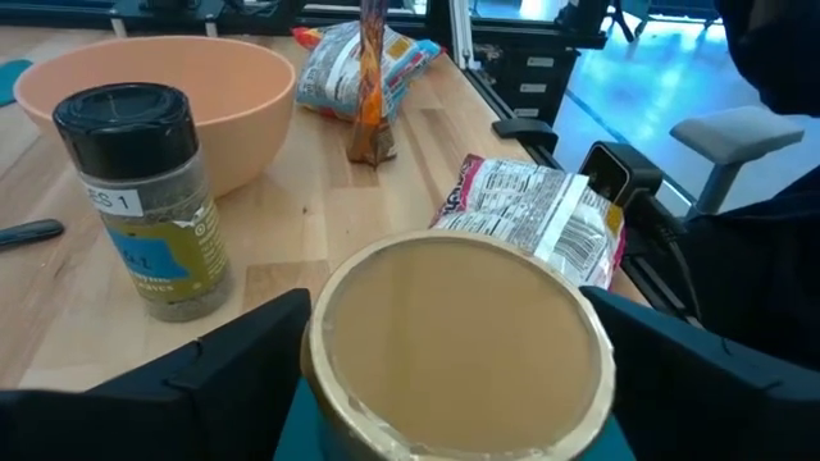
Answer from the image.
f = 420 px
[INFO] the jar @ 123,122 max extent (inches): 4
